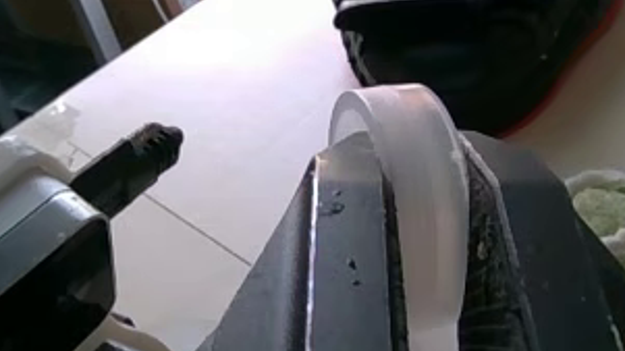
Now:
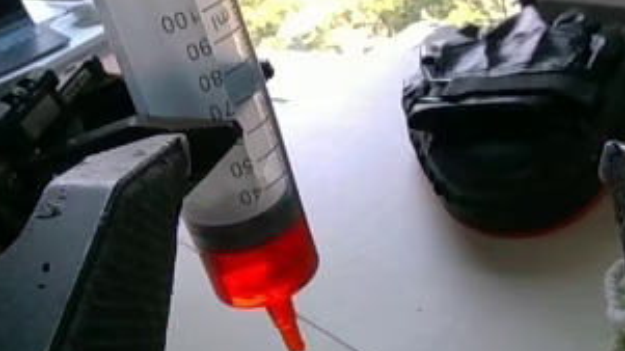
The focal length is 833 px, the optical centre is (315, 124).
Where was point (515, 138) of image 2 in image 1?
[456, 34]
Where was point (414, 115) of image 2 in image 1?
[342, 12]
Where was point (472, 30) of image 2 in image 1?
out of view
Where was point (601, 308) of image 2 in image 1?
hidden
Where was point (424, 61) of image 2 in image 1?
out of view
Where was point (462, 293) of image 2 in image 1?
hidden
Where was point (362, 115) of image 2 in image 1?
[294, 7]
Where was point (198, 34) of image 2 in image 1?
moved
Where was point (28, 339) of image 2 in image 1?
on the gripper
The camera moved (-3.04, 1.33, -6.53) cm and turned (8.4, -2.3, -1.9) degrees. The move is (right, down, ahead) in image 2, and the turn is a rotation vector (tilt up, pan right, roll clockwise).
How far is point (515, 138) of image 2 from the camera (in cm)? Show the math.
Match in image 1: (456, 34)
Lens distortion: small
Without the rotation = (456, 34) rotated by (-8.4, 2.3, 1.9) degrees = (491, 162)
Shift in x = 491 - 515 = -24 px
Pixels from centre = 491 - 315 = 176 px
Depth = (focal length × move right - pixels from centre × move ahead) / shift = (833 × (-3.04) - 176 × (-6.53)) / (-24) = (-2532.32 - (-1149.28)) / (-24) = -1383.04 / (-24) = 57.6 cm
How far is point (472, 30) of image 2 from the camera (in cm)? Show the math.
Match in image 1: out of view, so can't triangulate
Depth by eye ≈ 72.2 cm
